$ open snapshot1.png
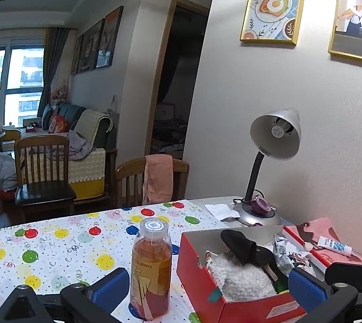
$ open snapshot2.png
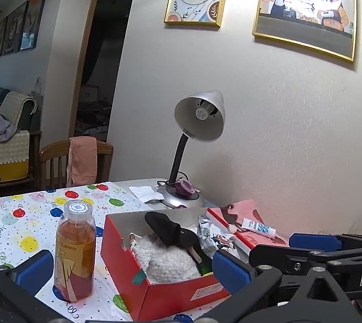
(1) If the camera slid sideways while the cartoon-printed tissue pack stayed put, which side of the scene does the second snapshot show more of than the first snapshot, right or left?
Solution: Right.
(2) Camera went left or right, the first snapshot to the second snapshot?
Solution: Right.
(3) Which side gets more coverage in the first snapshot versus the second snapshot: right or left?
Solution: Left.
